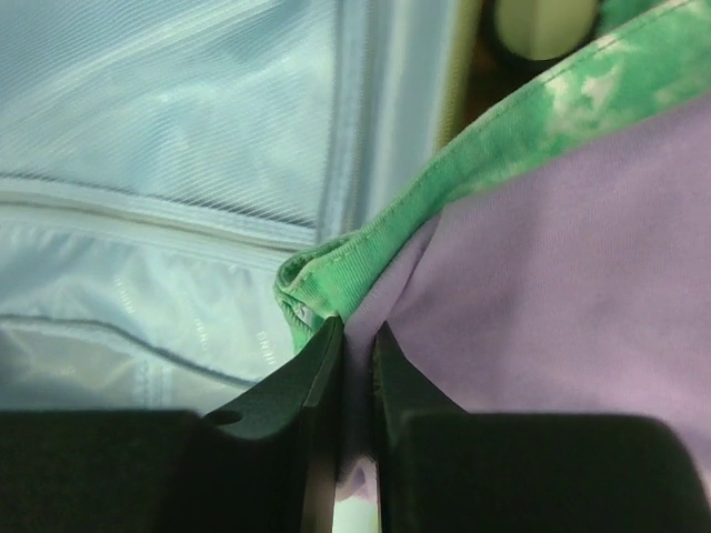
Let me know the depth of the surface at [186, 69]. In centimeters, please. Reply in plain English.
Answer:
Along the camera's viewing axis, the surface at [186, 69] is 30.0 centimeters out.
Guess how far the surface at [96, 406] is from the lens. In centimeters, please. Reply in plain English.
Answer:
In this image, the depth of the surface at [96, 406] is roughly 40.4 centimeters.
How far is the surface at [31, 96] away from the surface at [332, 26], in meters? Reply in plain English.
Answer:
Taking depth into account, the surface at [31, 96] and the surface at [332, 26] are 0.217 meters apart.
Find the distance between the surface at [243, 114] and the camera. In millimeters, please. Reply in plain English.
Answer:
The z-distance from the camera to the surface at [243, 114] is 304 millimeters.
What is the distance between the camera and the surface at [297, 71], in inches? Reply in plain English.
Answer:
Seen from the camera, the surface at [297, 71] lies at a depth of 11.4 inches.
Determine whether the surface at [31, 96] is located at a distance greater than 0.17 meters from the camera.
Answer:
yep
